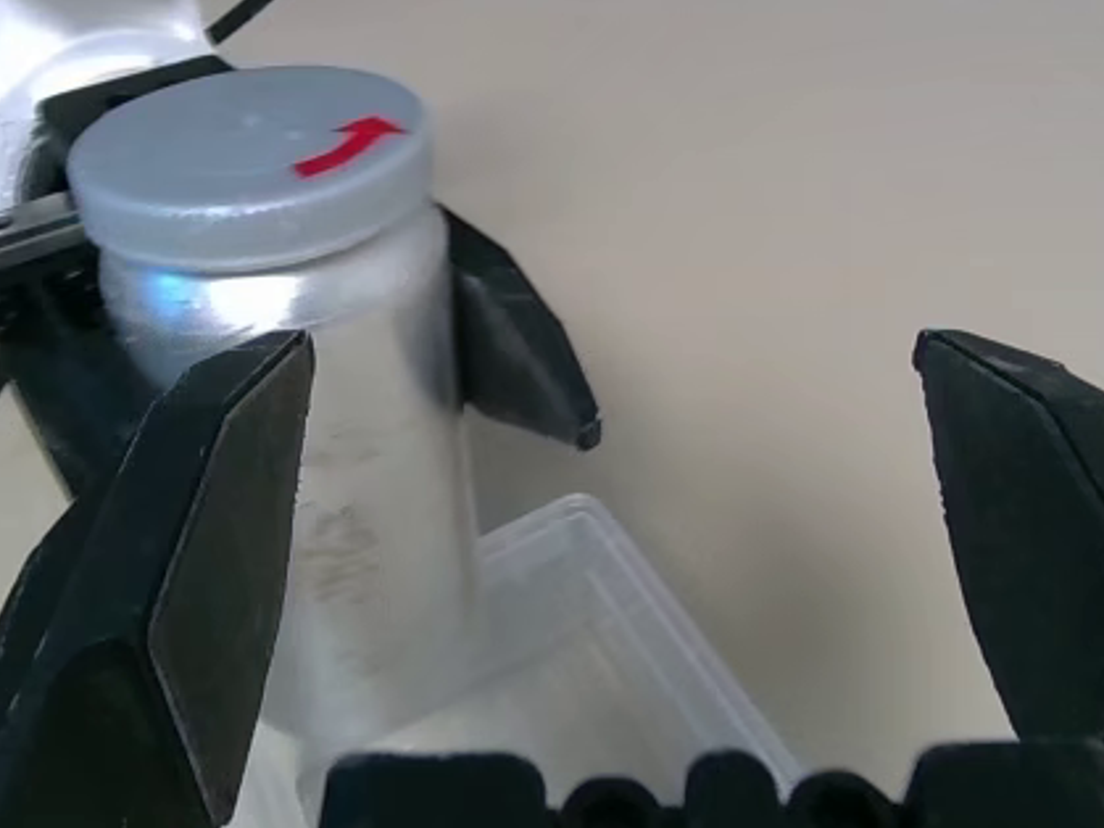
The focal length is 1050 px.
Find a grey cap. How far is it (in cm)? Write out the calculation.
Position in the image: (270, 164)
Edge pixels: (77, 205), (428, 135)
Size in pixels = √((428 - 77)² + (205 - 135)²) = 358 px
Real size ≈ 4.6 cm
Distance from the camera = focal length × real size / size in pixels = 1050 × 4.6 / 358 = 13.5 cm
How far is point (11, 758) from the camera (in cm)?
6.5
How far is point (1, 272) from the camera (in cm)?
16.4
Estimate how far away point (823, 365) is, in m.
0.321
